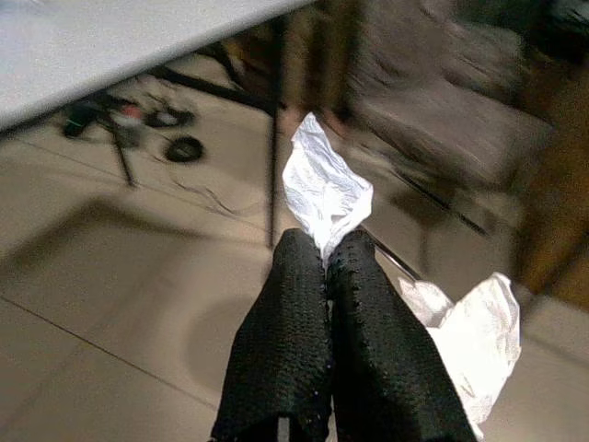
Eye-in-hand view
I'd like to know the distance between the white paper at (x=322, y=189) and pixel (x=498, y=143). (Unit: centimeters) Tell me briefly.
Around 92.6 cm, point to point.
By how much does the camera's distance to the white paper at (x=322, y=189) exceed its distance to pixel (x=289, y=295)? (Unit: centimeters) Tell me briefly.
Something like 4.2 cm.
What's the camera depth reading for pixel (x=418, y=18)? (Unit: centimeters) Tell me briefly.
Roughly 101.2 cm.
